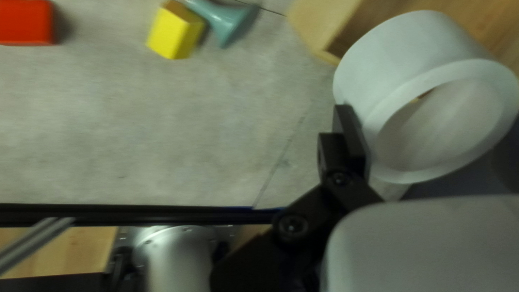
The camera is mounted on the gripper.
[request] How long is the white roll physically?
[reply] 72 mm
